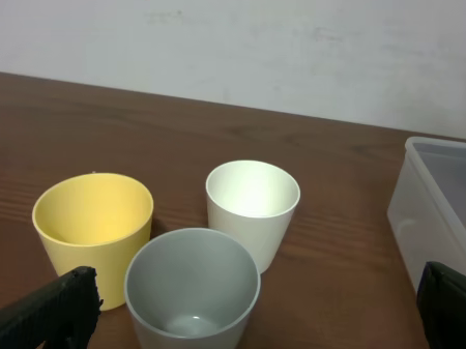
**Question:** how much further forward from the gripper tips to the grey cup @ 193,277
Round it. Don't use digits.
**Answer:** eleven centimetres

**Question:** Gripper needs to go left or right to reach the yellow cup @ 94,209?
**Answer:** left

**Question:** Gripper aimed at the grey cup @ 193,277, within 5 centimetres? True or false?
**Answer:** false

